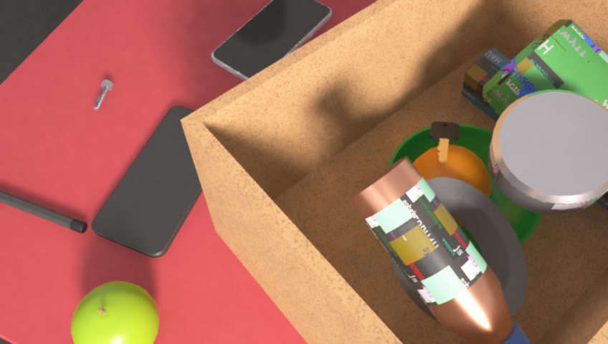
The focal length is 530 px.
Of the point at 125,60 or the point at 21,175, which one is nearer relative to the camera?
the point at 21,175

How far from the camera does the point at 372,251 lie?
1.550ft

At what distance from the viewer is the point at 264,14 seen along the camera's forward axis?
620 millimetres

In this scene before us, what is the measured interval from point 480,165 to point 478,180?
0.63 inches

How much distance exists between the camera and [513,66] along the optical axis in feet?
1.336

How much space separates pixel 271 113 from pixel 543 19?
1.031 ft

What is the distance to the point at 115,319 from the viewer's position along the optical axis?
15.10 inches

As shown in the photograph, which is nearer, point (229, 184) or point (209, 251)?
point (229, 184)

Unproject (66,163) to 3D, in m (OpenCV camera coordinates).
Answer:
(-0.235, -0.009, 0.521)

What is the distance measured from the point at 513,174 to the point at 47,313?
386 millimetres

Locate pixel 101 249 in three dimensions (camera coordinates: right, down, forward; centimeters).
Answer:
(-18.2, 6.9, 47.4)

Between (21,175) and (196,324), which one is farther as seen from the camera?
(21,175)

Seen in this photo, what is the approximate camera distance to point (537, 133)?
0.362 m

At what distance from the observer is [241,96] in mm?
350

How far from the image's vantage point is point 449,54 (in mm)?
542

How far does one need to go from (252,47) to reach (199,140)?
11.35 inches

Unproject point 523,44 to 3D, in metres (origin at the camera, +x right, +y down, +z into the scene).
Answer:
(0.233, -0.136, 0.561)

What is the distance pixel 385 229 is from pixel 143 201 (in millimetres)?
271

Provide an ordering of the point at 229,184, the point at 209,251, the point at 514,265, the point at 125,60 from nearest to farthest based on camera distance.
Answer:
1. the point at 229,184
2. the point at 514,265
3. the point at 209,251
4. the point at 125,60

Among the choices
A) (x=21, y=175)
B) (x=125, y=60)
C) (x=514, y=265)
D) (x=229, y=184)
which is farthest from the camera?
(x=125, y=60)

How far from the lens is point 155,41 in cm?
60.8

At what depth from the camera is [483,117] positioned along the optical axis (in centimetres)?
55.1

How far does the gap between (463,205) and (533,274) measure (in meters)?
0.121
